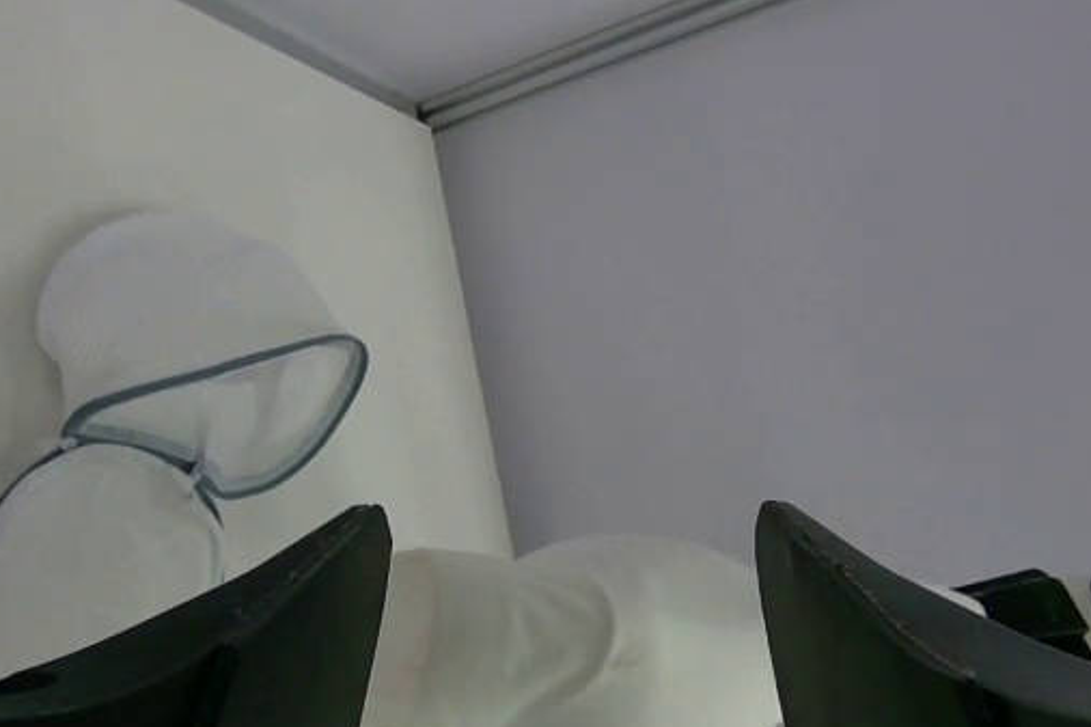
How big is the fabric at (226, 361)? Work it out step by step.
Actual span ≈ 19.7 cm
Edge pixels: (43, 289), (346, 409)
Apparent span = √((346 - 43)² + (409 - 289)²) = 326 px
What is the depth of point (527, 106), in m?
0.931
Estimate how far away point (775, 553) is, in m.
0.134
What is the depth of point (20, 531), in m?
0.396
